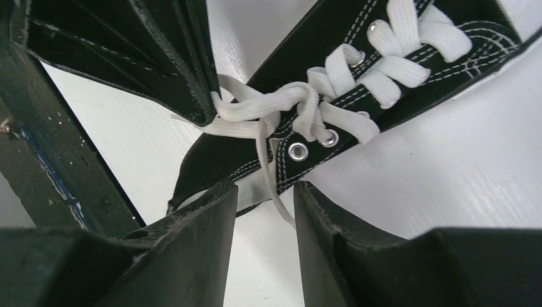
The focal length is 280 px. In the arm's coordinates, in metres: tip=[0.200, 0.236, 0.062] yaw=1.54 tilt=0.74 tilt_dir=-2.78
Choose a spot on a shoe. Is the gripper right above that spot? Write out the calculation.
Shoe: pixel (411, 50)
Spot straight below the gripper: (264, 185)
Gap right in the picture: about 0.066 m
Gap up in the picture: about 0.068 m
Picture right, in the arm's axes = (cos(yaw), sin(yaw)) = (cos(1.54), sin(1.54)) = (0.031, 1.000)
Picture up, in the arm's axes = (-sin(yaw), cos(yaw)) = (-1.000, 0.031)
Move = gap right * picture right + gap up * picture up = 0.066 * (0.031, 1.000) + 0.068 * (-1.000, 0.031) = (-0.066, 0.068) m
Goal = tip + move = (0.200, 0.236) + (-0.066, 0.068) = (0.134, 0.304) m
Length of the move = sqrt((-0.066)^2 + 0.068^2) = 0.095 m
Lined up (within 0.02 m)? 0.095 >= 0.02, so no
